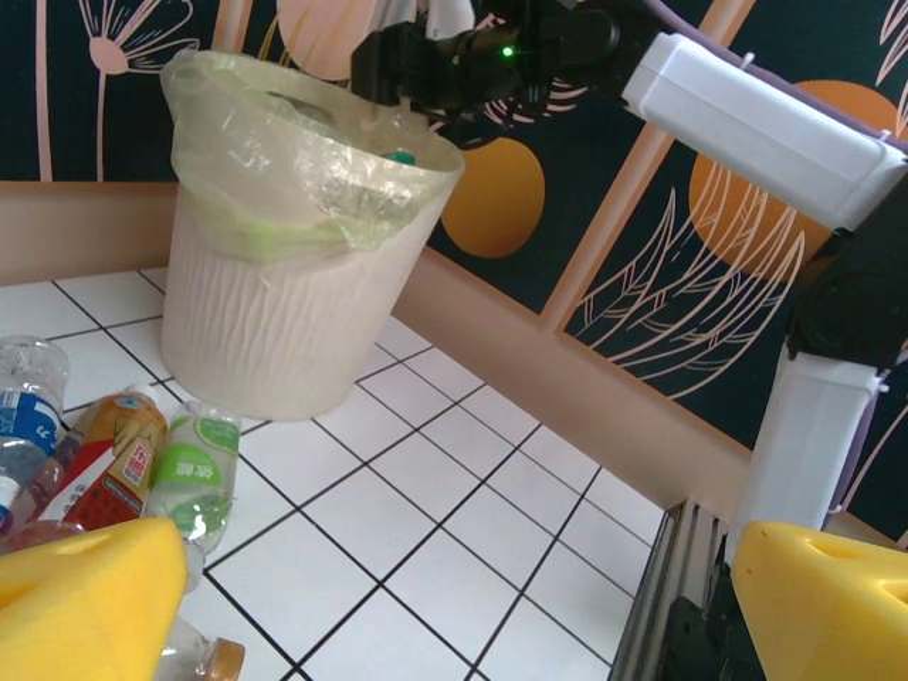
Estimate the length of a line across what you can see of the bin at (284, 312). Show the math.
True span ≈ 36.6 cm
Opposite edges: (219, 405), (324, 83)
Span in pixels = √((324 - 219)² + (405 - 83)²) = 339 px
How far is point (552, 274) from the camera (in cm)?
82.0
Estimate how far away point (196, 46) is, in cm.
62.6
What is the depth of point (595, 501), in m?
0.698
